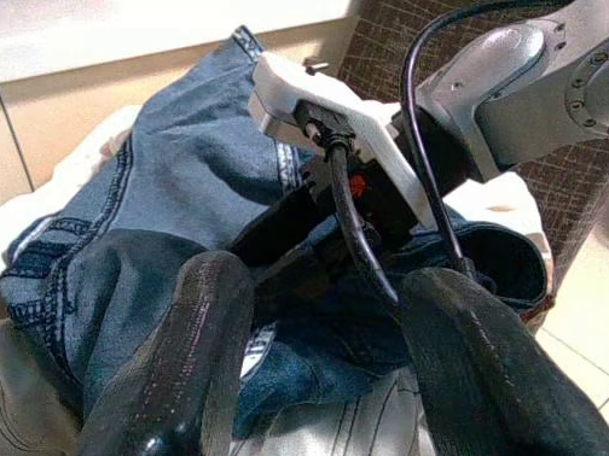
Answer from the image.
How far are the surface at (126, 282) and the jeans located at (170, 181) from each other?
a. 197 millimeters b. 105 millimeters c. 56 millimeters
b.

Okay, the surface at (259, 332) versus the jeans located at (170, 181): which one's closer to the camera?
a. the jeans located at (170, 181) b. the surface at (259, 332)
b.

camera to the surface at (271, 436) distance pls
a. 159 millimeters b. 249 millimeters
b.

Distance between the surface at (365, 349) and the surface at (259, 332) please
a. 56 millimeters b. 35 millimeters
a.

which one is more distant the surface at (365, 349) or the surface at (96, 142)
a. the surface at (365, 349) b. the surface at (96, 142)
b.

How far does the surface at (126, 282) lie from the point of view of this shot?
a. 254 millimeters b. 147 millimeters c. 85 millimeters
a.

